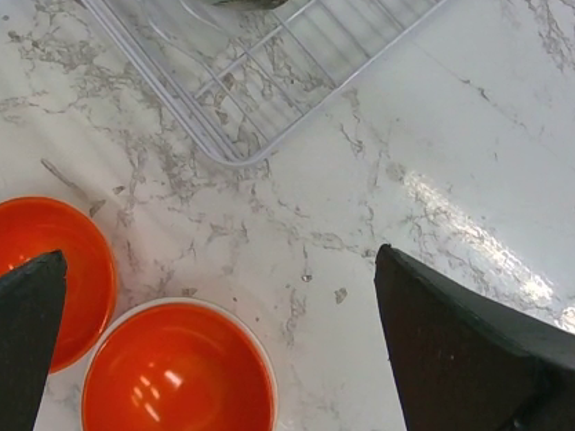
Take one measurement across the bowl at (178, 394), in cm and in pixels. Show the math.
True span ≈ 11.4 cm
Edges: (82, 407), (276, 407)
Span in the image = 276 - 82 = 194 px
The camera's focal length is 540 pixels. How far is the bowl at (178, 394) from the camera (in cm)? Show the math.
Depth = focal length * true span / span in the image = 540 * 11.4 / 194 = 31.7 cm
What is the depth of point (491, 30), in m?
0.376
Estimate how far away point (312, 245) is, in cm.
37.3
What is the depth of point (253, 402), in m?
0.306
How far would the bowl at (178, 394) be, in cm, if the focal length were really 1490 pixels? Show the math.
Depth = focal length * true span / span in the image = 1490 * 11.4 / 194 = 87.6 cm
